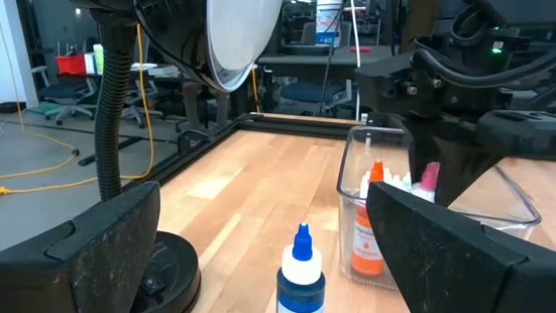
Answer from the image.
Horizontally speaking, is the small bottle located at (300,276) right of the tool tip? -> Yes
Operator here: in the gripper camera, should I jog up or down to aim at the small bottle located at (300,276)? -> Down
how far do the fingers have to go forward to get to the small bottle located at (300,276) -> 75 millimetres
